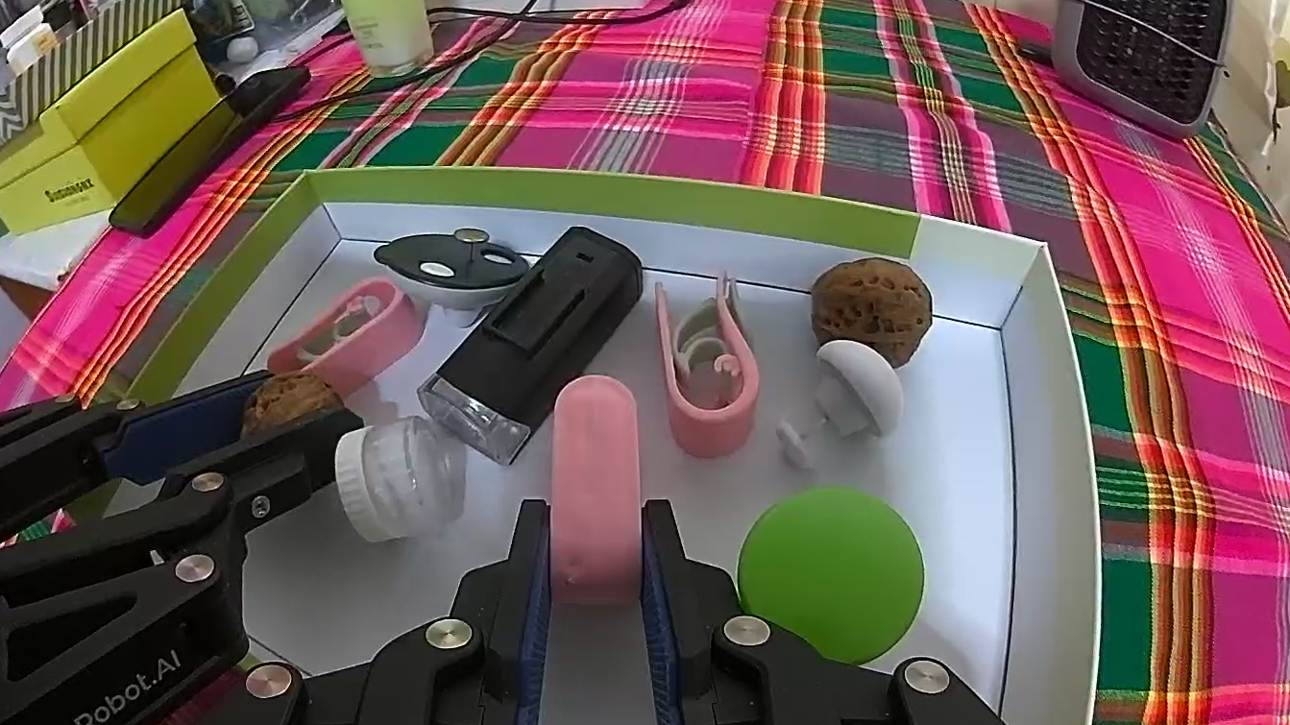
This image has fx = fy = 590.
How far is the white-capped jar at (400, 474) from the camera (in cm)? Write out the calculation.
Physical span ≈ 2.6 cm
Edge pixels: (393, 422), (409, 538)
Span in pixels = √((409 - 393)² + (538 - 422)²) = 117 px
Depth = focal length · physical span / span in pixels = 590 · 2.6 / 117 = 13.1 cm
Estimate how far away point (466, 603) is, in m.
0.087
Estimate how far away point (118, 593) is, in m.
0.064
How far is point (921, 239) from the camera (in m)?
0.132
